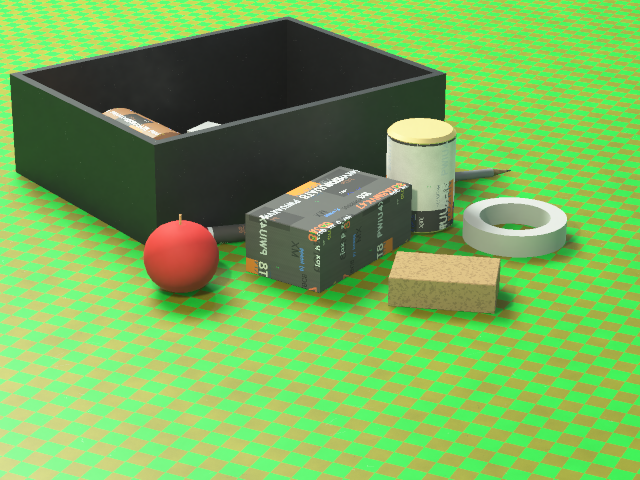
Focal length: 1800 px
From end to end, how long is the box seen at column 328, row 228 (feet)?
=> 0.6 feet
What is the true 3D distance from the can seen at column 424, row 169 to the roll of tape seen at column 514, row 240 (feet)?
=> 0.4 feet
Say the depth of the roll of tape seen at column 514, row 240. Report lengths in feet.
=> 6.2 feet
